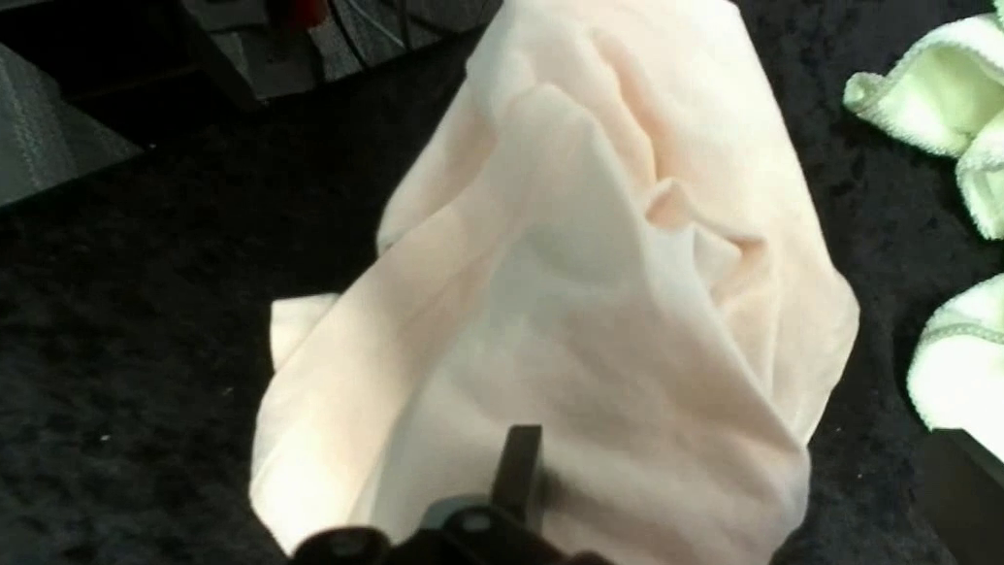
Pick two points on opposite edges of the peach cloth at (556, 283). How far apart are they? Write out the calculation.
Actual size ≈ 15.4 cm
Edges: (378, 256), (856, 330)
Apparent size = sqrt((856 - 378)^2 + (330 - 256)^2) = 484 px
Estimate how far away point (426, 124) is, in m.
0.237
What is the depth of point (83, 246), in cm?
22.3
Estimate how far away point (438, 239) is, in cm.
21.0
